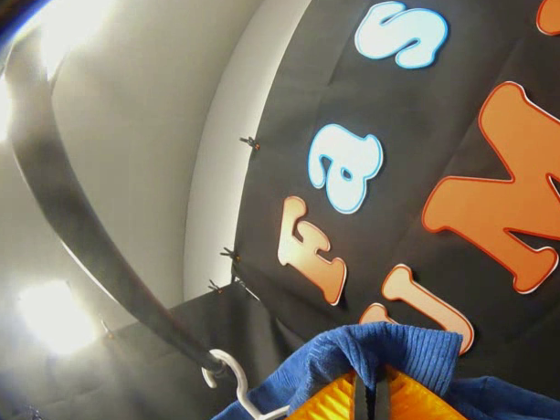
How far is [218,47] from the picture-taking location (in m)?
1.46

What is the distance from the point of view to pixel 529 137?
0.36 m

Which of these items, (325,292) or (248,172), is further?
(248,172)

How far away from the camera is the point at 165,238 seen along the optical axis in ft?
6.22

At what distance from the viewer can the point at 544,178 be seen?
349 mm

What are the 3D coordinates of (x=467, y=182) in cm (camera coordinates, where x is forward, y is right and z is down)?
(47.5, 34.9, -7.0)

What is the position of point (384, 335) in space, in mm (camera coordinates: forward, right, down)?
(129, 50, 72)

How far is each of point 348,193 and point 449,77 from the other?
15.87 inches

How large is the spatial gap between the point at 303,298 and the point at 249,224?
0.39m

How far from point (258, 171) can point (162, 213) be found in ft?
3.40

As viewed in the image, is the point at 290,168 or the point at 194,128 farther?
the point at 194,128

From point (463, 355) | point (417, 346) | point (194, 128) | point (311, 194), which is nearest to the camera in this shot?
point (417, 346)

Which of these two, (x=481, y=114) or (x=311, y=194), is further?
(x=311, y=194)

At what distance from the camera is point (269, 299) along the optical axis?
41.61 inches

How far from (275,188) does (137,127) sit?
102.3 cm

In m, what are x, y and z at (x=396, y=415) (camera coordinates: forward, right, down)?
(0.077, 0.037, 0.087)

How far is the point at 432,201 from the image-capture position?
21.43 inches

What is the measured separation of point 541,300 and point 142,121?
1.83 meters

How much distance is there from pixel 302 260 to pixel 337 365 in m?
0.79

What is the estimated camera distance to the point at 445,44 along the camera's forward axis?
0.45 m

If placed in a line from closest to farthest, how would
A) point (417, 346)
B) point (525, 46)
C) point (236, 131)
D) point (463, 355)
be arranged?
1. point (417, 346)
2. point (525, 46)
3. point (463, 355)
4. point (236, 131)

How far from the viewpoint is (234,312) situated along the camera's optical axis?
1.07 m

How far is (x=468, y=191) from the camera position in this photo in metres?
0.48
